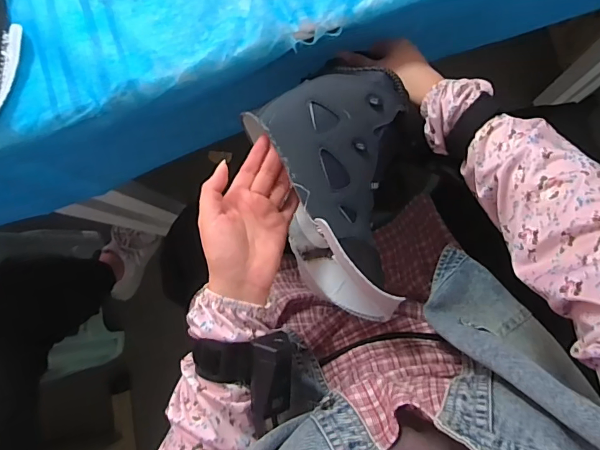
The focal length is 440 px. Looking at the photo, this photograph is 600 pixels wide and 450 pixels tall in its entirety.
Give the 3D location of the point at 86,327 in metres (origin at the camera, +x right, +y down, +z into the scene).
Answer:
(-0.509, 0.243, 1.042)

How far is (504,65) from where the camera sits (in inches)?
42.85

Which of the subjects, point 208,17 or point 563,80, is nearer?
point 208,17

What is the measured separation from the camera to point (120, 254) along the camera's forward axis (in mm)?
1073

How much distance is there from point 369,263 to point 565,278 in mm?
153

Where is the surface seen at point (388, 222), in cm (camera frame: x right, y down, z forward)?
(13.6, -0.4, 66.9)

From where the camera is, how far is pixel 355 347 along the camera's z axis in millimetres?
490

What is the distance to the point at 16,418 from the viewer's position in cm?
68.5

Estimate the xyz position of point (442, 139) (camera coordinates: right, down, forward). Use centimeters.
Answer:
(14.2, -8.5, 43.6)

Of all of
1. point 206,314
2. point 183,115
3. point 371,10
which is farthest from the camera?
point 183,115

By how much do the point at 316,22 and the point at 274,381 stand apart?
32.3 cm

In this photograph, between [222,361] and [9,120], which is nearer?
[222,361]

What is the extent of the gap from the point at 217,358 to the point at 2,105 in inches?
12.67

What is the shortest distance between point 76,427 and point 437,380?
94.8 cm

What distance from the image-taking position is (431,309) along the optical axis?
1.496 feet

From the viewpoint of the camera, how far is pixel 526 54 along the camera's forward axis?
3.570ft

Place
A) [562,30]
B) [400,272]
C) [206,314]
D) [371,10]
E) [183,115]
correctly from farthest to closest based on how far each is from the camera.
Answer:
[562,30], [400,272], [183,115], [371,10], [206,314]

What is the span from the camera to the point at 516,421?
0.259m

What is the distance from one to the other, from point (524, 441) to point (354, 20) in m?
0.367

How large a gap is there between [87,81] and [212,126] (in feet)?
0.621

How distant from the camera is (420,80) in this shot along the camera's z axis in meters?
0.440

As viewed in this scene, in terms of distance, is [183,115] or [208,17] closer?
[208,17]

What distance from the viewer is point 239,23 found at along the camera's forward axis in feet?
1.370
